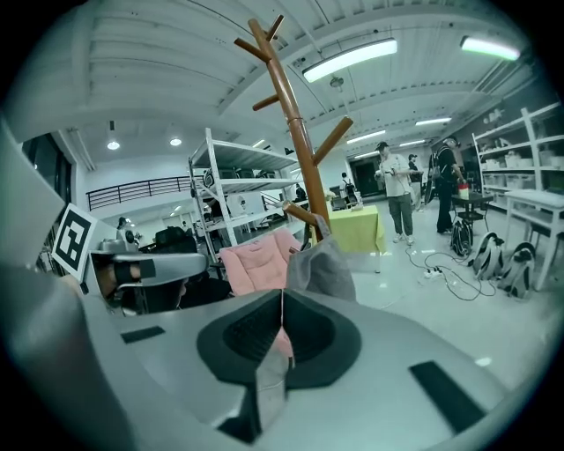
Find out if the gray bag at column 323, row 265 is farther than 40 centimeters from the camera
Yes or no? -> no
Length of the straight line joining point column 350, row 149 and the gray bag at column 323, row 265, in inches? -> 213.3
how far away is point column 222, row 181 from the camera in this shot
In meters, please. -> 1.146
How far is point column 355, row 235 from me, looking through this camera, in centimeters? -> 137.7
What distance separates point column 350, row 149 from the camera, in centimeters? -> 416.2
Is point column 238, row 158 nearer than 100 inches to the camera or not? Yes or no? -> yes
